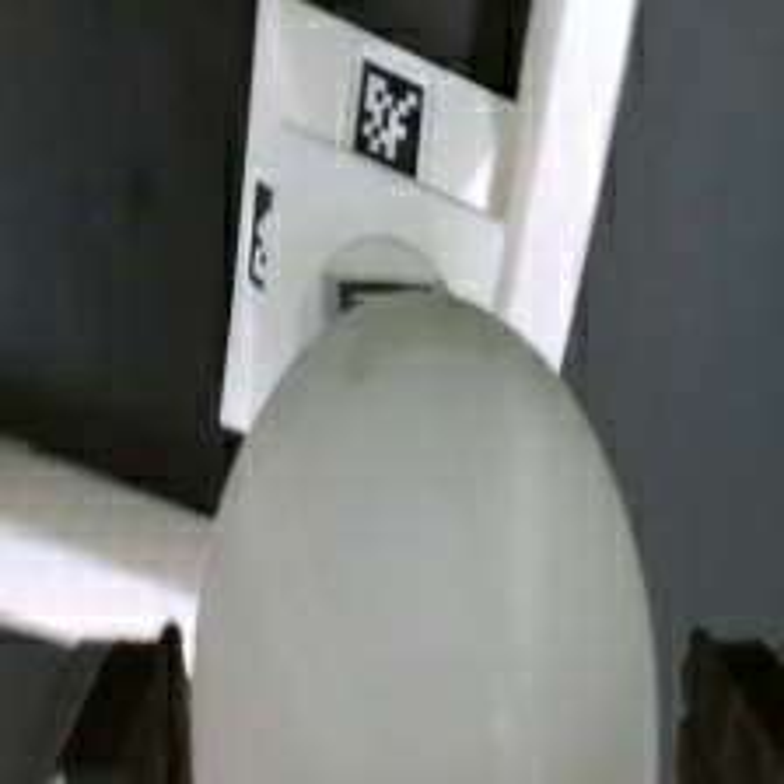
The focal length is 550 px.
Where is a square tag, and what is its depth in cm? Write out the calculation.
Location: (390, 113)
Edges: (359, 115), (422, 122)
Size in the image = sqrt((422 - 359)^2 + (122 - 115)^2) = 63 px
Actual size ≈ 2.0 cm
Distance from the camera = focal length * actual size / size in the image = 550 * 2.0 / 63 = 17.5 cm
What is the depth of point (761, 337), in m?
0.213
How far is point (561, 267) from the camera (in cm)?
16.9
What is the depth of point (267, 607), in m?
0.062
